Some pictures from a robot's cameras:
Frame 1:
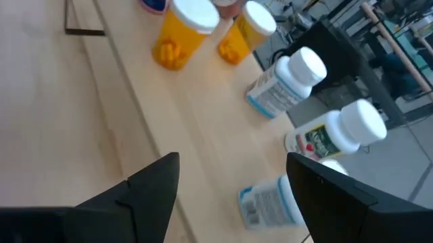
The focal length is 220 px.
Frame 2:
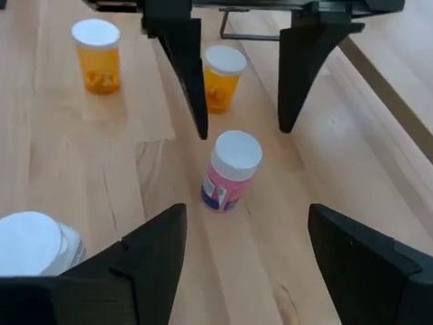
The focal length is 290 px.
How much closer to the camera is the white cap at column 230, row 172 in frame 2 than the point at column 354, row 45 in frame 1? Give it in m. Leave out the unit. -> 1.992
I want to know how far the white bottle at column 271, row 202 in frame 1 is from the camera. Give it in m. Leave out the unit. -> 0.169
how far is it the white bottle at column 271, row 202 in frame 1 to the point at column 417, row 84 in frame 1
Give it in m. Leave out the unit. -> 3.559
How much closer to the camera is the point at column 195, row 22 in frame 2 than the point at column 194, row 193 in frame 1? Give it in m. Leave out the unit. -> 0.025
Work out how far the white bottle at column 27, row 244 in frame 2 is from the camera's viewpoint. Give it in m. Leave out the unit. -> 0.147
